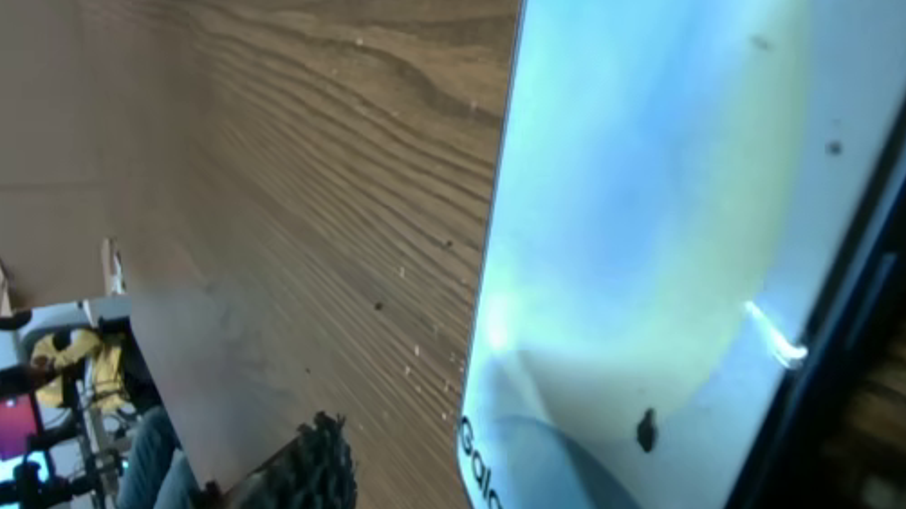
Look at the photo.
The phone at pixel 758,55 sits 0.068 meters from the gripper's fingertips.
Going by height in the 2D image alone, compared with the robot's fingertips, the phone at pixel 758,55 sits higher.
